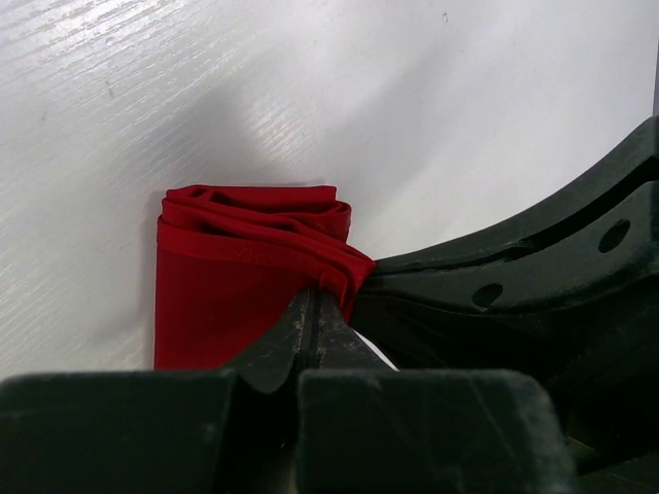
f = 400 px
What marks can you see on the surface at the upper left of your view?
Fine, pale parallel streaks run across the light grey surface.

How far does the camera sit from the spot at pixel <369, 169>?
20.2 cm.

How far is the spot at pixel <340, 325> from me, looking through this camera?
10.4 cm.

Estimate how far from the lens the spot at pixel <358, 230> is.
20.9 cm.

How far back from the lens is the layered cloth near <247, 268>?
14.1 cm.

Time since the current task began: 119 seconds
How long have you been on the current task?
119 seconds

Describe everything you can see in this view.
A folded red cloth lies on a light grey surface, with its layers showing along one edge. Black gripper parts fill the bottom of the view, with their tips at the cloth. A large dark curved piece with round holes comes in from the right.

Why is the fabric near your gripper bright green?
It isn't green; it's red.

